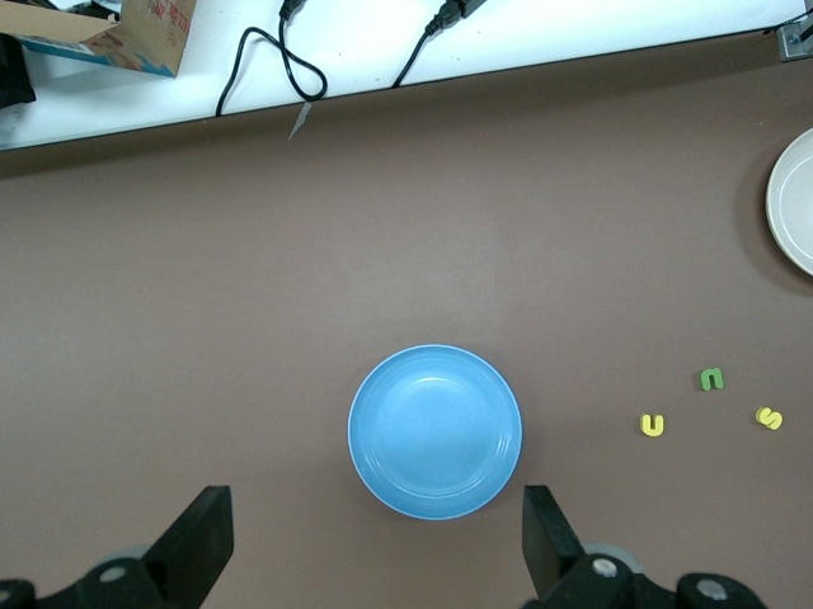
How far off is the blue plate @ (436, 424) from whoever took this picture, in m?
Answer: About 0.577 m.
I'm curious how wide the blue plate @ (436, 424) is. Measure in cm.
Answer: 19.8 cm or so.
